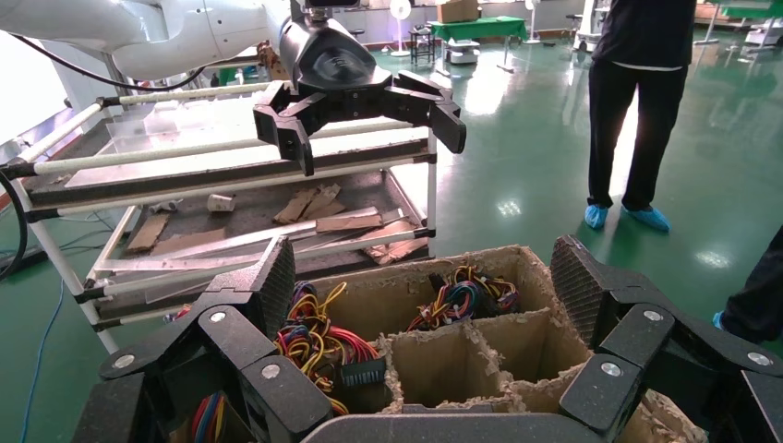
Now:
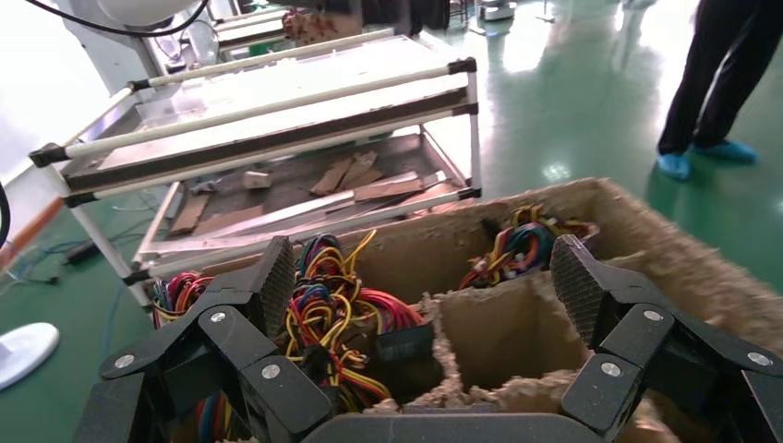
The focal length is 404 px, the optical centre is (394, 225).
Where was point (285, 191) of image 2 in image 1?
[248, 216]
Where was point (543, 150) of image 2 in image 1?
[495, 192]
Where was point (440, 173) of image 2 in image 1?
[399, 211]
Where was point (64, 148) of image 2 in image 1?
[32, 164]
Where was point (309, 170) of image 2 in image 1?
[273, 197]
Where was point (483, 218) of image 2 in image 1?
[430, 272]
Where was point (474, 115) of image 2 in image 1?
[432, 164]
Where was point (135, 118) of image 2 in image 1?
[102, 135]
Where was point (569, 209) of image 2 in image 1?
[497, 269]
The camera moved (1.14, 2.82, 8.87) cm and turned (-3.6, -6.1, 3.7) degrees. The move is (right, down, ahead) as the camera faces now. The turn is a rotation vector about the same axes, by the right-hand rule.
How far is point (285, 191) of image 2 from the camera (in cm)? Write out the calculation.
Same point in image 1: (248, 216)
Lens distortion: small
Without the rotation = (248, 216) rotated by (3.6, 6.1, -3.7) degrees = (294, 199)
Shift in x = 294 - 285 = 9 px, too small to triangulate
Depth ~ 155.8 cm
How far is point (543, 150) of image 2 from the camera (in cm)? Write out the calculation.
Same point in image 1: (495, 192)
Lens distortion: small
Without the rotation = (495, 192) rotated by (3.6, 6.1, -3.7) degrees = (540, 157)
Shift in y = 157 - 150 = 7 px, too small to triangulate
Depth ~ 234.4 cm
